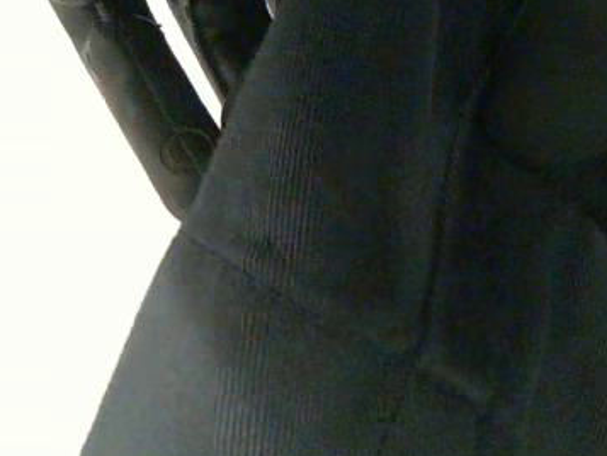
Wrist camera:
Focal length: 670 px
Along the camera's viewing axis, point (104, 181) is 53.0 centimeters out.
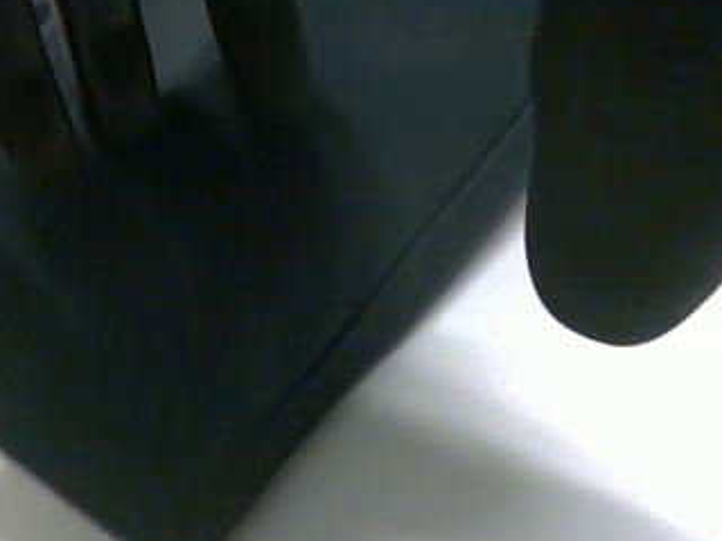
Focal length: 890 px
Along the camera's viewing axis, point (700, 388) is 18.6 centimeters out.
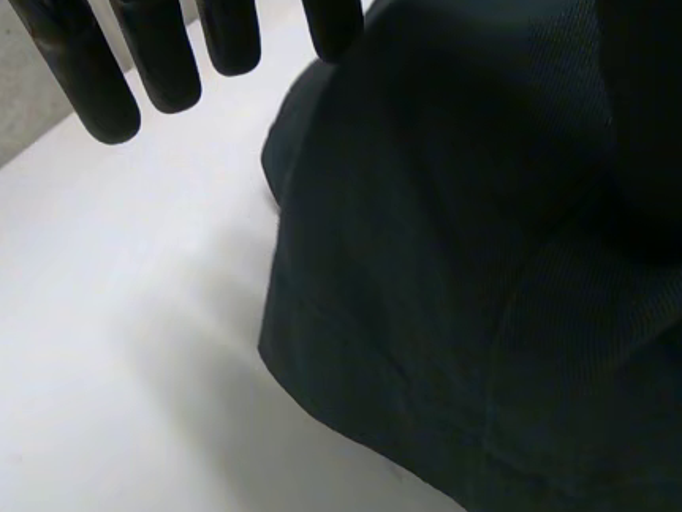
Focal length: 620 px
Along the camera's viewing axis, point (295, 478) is 19.4 centimeters out.
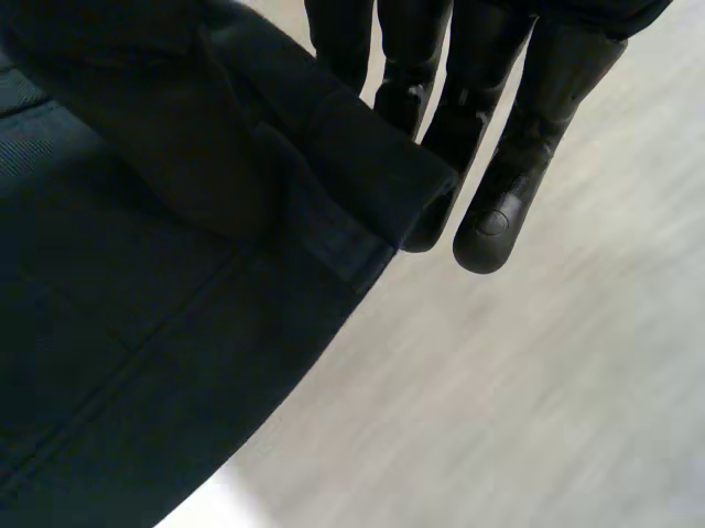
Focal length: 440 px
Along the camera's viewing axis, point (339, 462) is 56.1 centimeters out.
